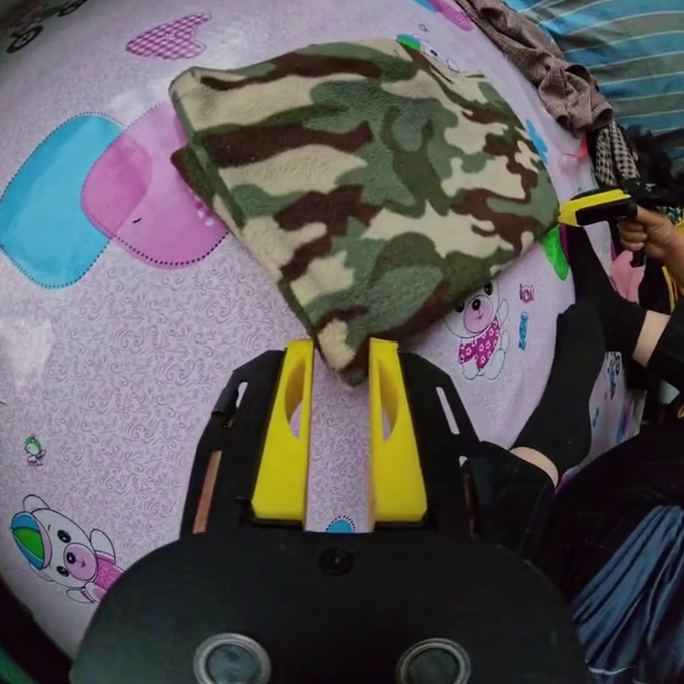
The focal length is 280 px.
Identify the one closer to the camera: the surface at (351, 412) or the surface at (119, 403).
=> surface at (119, 403)
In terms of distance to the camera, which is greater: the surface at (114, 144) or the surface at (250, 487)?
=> surface at (114, 144)
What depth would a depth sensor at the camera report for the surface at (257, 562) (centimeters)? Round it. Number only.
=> 4
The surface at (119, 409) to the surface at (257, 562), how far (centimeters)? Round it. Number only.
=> 18
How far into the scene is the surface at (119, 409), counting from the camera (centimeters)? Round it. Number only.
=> 16
